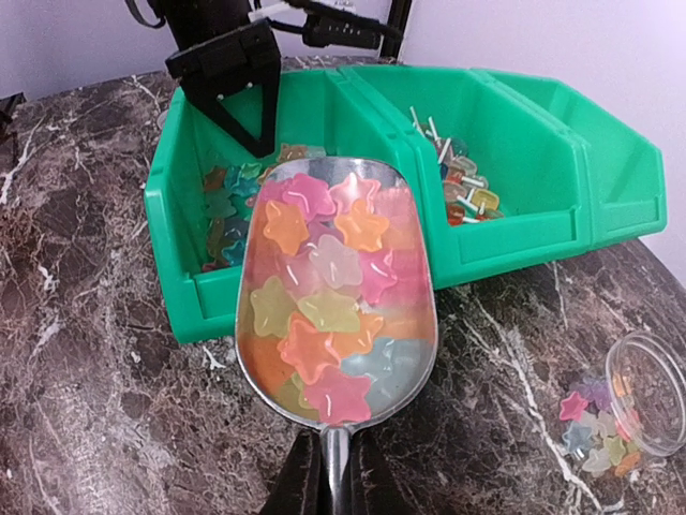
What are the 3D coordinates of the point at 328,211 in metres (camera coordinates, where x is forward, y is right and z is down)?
(0.126, -0.002, -0.016)

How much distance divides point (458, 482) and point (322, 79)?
0.913 feet

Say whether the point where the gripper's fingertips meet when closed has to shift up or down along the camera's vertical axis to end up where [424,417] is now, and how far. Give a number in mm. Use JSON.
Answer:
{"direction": "down", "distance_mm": 38}

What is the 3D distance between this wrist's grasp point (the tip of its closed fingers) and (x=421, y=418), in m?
0.11

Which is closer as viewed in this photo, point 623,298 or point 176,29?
point 176,29

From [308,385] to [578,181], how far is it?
19.9 centimetres

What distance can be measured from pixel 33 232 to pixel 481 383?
13.75 inches

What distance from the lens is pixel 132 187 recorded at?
11.07 inches

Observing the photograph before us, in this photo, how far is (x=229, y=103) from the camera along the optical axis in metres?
0.24

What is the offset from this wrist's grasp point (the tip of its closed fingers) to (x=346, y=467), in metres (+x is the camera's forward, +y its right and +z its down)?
(-0.018, 0.003, -0.004)

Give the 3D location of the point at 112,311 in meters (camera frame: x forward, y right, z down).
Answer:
(0.199, -0.138, 0.033)

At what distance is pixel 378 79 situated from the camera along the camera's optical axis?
0.853ft

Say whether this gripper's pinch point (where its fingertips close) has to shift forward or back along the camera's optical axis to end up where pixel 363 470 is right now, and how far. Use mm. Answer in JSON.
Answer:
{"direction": "back", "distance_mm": 23}

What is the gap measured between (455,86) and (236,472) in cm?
31.4

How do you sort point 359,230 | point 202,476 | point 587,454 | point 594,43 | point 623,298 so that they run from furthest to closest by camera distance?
1. point 594,43
2. point 623,298
3. point 587,454
4. point 202,476
5. point 359,230

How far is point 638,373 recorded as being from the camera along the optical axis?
229mm

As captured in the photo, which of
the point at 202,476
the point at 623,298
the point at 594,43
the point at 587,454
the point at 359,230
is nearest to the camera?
the point at 359,230

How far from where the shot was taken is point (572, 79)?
0.43m

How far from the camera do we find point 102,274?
0.711 ft

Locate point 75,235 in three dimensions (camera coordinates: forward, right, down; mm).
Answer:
(234, -197, -17)

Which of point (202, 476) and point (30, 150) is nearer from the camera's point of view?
point (202, 476)

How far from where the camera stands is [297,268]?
11.3 centimetres

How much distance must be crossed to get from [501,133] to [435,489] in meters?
0.24

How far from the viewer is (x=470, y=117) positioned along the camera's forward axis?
0.919 feet

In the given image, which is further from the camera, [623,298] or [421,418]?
[623,298]

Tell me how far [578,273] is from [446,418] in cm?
22.1

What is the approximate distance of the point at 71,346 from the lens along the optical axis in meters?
0.18
